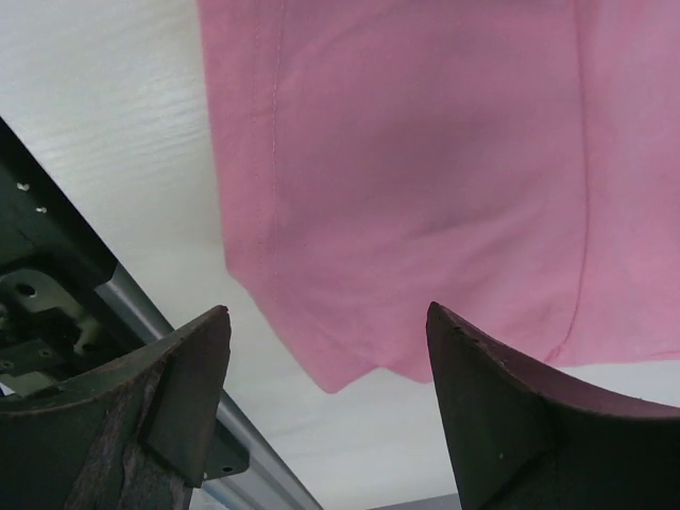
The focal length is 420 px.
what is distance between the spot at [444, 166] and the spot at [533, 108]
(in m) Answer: about 0.036 metres
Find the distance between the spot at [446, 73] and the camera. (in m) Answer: about 0.137 metres
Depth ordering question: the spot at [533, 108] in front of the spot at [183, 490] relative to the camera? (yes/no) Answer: no
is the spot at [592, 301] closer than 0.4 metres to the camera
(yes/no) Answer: yes
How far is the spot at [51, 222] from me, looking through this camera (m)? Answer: about 0.155 metres
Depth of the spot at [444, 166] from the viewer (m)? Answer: about 0.159 metres
